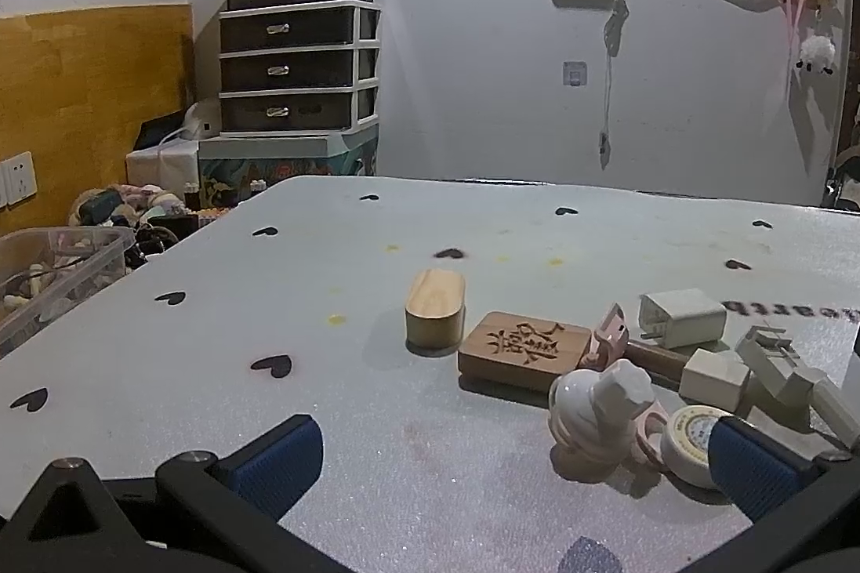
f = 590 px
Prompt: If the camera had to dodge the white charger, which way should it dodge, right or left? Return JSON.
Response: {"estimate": "left"}

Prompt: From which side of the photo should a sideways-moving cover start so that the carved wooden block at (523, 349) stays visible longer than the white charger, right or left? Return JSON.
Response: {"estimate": "right"}

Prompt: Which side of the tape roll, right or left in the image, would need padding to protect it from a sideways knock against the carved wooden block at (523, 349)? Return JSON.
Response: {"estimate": "left"}

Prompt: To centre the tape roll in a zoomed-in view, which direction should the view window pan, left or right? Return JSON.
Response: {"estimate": "right"}

